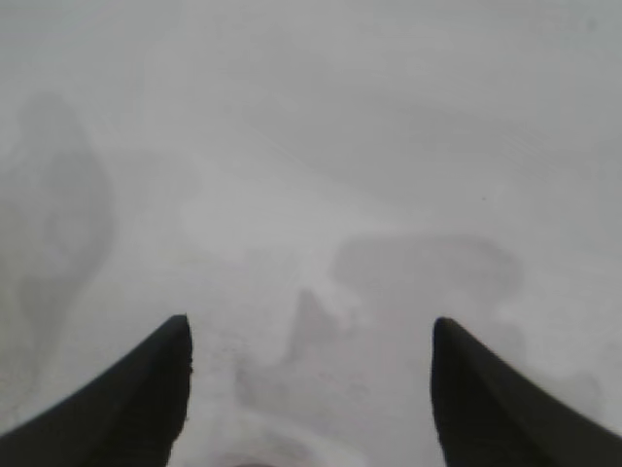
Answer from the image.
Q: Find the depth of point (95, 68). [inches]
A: Close to 11.9 inches.
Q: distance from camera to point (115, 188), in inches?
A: Looks like 11.0 inches.
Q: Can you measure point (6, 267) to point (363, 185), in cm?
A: 20.5 centimetres or so.
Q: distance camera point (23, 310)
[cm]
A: Depth: 27.5 centimetres.
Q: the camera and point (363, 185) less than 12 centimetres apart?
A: no
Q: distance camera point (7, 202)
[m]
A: It's roughly 0.292 metres from the lens.
